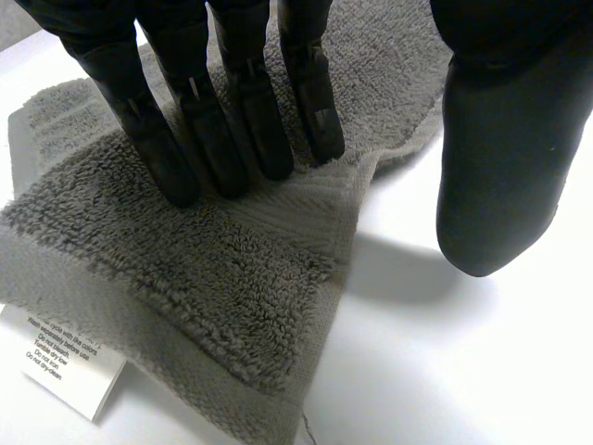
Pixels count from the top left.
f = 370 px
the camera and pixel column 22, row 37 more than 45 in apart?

no

